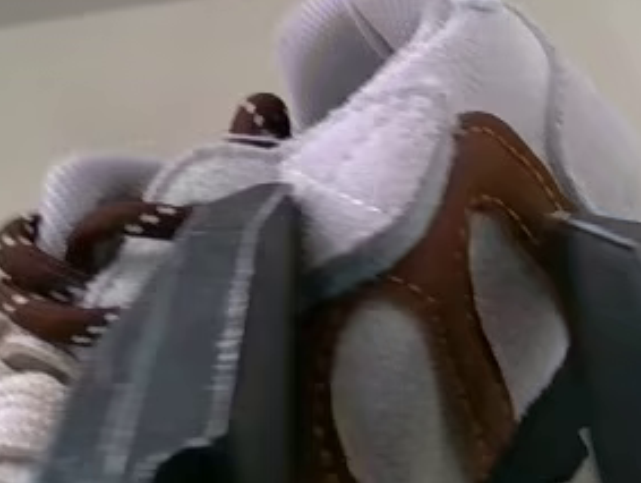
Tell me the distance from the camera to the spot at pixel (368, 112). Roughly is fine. It's about 101 millimeters away.
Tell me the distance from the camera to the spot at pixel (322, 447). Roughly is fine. It's about 88 millimeters away.
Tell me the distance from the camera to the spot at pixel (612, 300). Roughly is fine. It's about 84 millimeters away.
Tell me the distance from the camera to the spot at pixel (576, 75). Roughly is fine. It's about 114 millimeters away.
